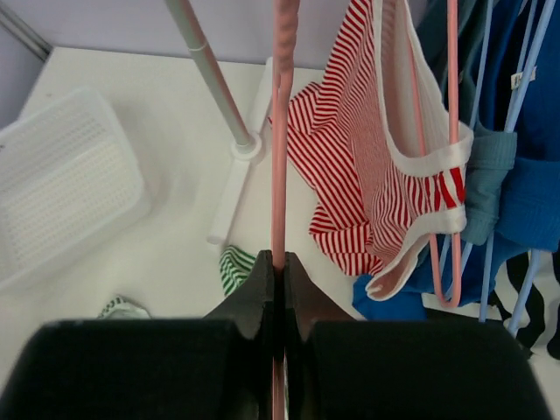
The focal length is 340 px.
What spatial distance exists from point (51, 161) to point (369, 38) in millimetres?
609

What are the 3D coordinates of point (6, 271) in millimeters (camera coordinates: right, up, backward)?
(-486, -101, -594)

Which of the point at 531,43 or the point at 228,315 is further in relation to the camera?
the point at 531,43

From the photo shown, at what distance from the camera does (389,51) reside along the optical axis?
0.32 metres

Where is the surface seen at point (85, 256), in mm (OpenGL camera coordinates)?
(-346, -75, -594)

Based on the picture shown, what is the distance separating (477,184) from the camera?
19.2 centimetres

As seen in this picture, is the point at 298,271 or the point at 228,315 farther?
the point at 298,271

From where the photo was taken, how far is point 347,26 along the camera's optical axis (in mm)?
390

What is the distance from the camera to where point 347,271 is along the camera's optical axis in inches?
20.13

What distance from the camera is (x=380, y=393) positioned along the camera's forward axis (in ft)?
0.10

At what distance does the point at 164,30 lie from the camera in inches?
25.04

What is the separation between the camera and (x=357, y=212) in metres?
0.52

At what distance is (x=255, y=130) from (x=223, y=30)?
0.622ft

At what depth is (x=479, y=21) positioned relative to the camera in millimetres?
286

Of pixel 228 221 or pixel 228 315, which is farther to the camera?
pixel 228 221

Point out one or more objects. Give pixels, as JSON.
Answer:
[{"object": "white mesh basket", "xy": [61, 175]}, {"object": "bare pink hanger", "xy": [279, 131]}]

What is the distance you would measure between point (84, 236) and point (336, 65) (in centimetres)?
42.6

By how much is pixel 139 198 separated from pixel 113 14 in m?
0.39
